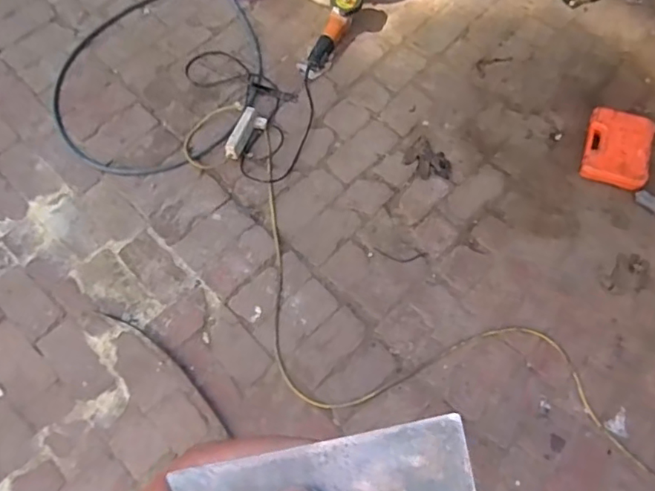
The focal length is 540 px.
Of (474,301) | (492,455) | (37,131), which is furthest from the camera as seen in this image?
(37,131)

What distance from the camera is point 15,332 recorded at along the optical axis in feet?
5.119

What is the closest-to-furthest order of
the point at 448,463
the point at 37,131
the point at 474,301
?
the point at 448,463
the point at 474,301
the point at 37,131

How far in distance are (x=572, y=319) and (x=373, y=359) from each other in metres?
0.564

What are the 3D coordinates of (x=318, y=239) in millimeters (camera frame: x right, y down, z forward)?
(-21, -14, 1587)

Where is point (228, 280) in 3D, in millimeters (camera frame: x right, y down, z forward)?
(-277, 102, 1564)

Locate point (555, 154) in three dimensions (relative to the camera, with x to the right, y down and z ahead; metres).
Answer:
(0.706, -0.277, 1.649)

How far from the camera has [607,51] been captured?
175.0 centimetres

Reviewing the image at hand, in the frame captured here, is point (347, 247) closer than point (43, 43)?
Yes

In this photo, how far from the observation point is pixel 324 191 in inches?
64.68

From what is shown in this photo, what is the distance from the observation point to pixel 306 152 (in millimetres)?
1686

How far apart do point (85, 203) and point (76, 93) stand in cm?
36.6

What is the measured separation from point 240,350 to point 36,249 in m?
0.678

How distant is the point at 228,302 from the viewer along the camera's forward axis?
60.90 inches

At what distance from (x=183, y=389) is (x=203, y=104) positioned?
2.909ft

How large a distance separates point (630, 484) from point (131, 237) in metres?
1.509

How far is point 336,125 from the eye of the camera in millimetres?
1726

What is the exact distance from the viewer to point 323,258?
1.569m

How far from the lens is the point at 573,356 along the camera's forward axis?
4.652 ft

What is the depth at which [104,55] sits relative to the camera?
1.860 metres

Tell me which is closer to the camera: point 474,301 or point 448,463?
point 448,463

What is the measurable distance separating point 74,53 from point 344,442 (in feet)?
6.400
